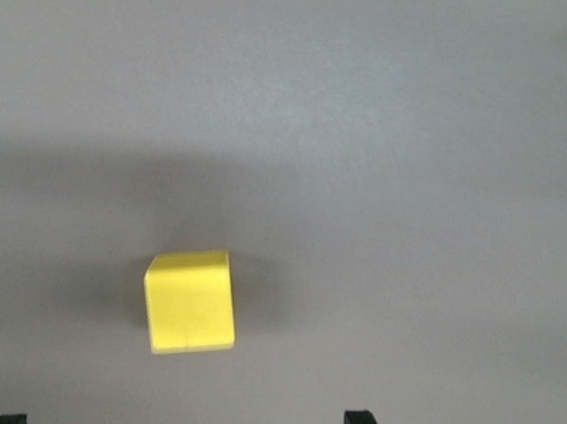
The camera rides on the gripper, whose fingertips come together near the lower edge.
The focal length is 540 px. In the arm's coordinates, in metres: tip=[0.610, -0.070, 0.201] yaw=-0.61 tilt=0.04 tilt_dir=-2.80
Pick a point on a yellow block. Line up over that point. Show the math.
Yellow block: at (186, 283)
Where the gripper would land: (206, 295)
Error right in the image: about -0.012 m
Error up in the image: about 0.008 m
Image right, in the arm's axes = (cos(yaw), sin(yaw)) = (cos(-0.61), sin(-0.61)) = (0.820, -0.573)
Image up, in the arm's axes = (-sin(yaw), cos(yaw)) = (0.573, 0.820)
Move = error right * image right + error up * image up = -0.012 * (0.820, -0.573) + 0.008 * (0.573, 0.820) = (-0.005, 0.013) m
New position = tip + move = (0.610, -0.070) + (-0.005, 0.013) = (0.605, -0.057) m
Distance to move = sqrt((-0.005)^2 + 0.013^2) = 0.014 m
Lined up before moving (within 0.02 m)? 0.014 < 0.02, so yes
